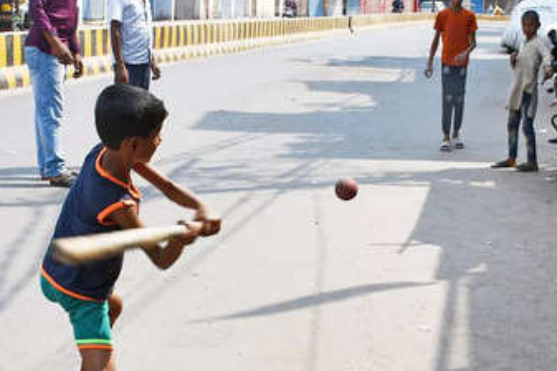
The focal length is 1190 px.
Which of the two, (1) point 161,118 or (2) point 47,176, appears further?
(2) point 47,176

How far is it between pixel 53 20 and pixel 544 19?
82.7 ft

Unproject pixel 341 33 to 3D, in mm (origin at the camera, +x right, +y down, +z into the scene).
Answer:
(2616, -6284, 50076)

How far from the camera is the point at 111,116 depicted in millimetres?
3662

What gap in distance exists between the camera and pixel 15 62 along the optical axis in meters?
18.6

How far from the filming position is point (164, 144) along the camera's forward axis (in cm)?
1194

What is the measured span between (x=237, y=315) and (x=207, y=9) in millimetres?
57149

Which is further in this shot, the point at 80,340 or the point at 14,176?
the point at 14,176

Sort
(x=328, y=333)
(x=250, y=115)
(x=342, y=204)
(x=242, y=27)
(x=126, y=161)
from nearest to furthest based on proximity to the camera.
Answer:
(x=126, y=161)
(x=328, y=333)
(x=342, y=204)
(x=250, y=115)
(x=242, y=27)

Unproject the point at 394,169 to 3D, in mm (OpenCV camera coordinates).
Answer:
(1044, -141, 10794)

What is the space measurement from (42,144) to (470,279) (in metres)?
3.89

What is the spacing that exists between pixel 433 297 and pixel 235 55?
24.2 metres

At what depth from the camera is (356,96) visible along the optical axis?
1844 centimetres

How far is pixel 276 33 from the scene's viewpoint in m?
37.8

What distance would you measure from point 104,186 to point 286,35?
3637cm

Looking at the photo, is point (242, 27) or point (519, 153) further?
point (242, 27)

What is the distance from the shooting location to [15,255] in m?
6.89

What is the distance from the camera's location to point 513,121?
10941mm

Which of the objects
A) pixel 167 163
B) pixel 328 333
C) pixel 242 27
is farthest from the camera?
pixel 242 27

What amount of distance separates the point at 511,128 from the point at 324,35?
36.4 metres

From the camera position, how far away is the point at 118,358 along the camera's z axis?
5123 millimetres

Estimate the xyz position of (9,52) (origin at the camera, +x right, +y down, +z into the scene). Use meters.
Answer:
(-4.10, -2.02, 18.33)

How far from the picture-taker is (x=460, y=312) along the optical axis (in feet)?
19.7
